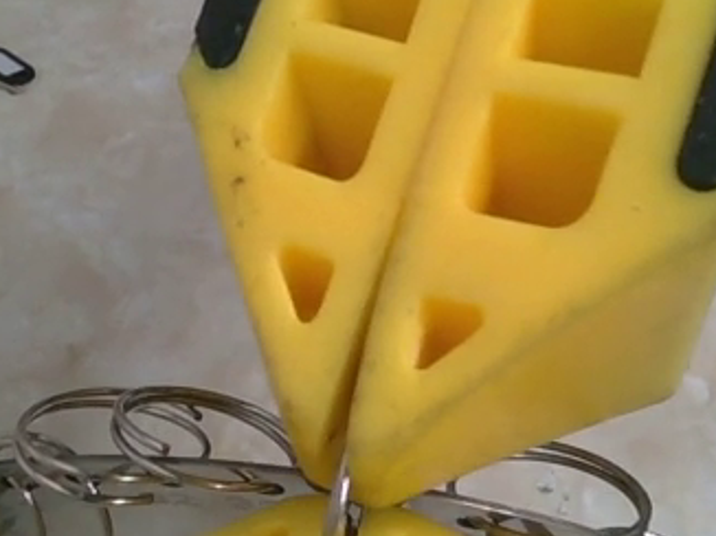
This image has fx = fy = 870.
Give me the depth of point (383, 179). Answer in inches. Answer in JSON.
Answer: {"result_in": 2.9}
What's the range from the camera to point (334, 374), in inches? Answer in JSON.
Answer: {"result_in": 2.8}
Distance of point (609, 396) from camera < 2 inches? Answer in JSON.
Answer: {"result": false}
what's the real distance point (609, 396) to point (317, 420)
Answer in inches. Answer in JSON.
Answer: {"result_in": 1.1}
checking depth order, point (317, 420) or point (69, 128) nearer the camera? Answer in JSON.
Answer: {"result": "point (317, 420)"}
Point (280, 77) is how far from the camera, in inches? Answer in JSON.
Answer: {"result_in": 3.0}
Point (244, 523) is how far from the camera, in inches? Answer in JSON.
Answer: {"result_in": 3.4}
